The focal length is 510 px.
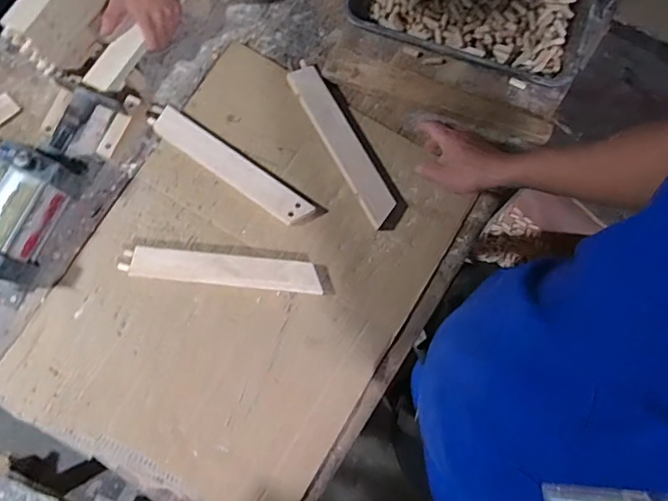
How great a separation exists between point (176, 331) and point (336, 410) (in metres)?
0.27

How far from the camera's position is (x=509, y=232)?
4.977 feet

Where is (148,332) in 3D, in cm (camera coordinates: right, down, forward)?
(-28.1, 12.5, 74.7)

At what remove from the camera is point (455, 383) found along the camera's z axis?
0.47m

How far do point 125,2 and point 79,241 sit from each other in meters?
0.38

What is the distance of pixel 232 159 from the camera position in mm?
787

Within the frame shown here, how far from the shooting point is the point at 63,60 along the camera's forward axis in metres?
0.79

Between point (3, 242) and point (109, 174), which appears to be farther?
point (109, 174)

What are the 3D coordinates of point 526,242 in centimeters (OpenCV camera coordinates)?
(56.3, -2.2, 151.7)

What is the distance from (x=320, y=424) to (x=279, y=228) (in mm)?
303

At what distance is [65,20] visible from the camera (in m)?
0.76

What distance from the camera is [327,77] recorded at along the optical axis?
0.83 meters

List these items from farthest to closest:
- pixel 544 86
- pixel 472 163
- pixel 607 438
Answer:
1. pixel 544 86
2. pixel 472 163
3. pixel 607 438

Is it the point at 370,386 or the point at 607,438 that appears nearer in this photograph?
the point at 607,438

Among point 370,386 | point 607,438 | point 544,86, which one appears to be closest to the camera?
point 607,438

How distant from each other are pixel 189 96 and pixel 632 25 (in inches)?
55.90

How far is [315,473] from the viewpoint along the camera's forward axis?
28.49 inches

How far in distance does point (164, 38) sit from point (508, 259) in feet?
3.74

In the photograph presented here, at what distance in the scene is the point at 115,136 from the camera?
0.79 meters

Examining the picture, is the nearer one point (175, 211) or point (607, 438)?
point (607, 438)

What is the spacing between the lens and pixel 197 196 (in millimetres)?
794

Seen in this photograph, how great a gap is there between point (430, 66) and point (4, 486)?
88.1 centimetres

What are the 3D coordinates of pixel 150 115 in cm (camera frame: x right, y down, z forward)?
(-30.2, -22.2, 81.8)
